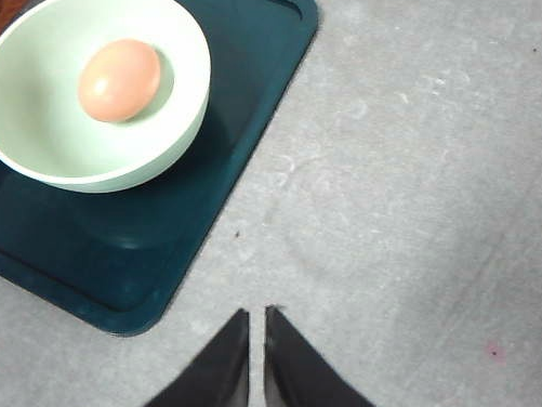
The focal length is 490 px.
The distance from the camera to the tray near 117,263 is 29.6 centimetres.
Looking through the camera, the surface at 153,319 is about 28.0 centimetres away.
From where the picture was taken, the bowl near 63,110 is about 32.2 centimetres away.
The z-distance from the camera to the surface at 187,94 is 31.2 centimetres.
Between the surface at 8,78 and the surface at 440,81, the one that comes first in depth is the surface at 8,78.
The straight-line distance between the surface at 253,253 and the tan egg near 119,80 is 13.5 centimetres.
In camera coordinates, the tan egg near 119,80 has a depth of 30.0 centimetres.
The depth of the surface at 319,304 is 28.6 centimetres.
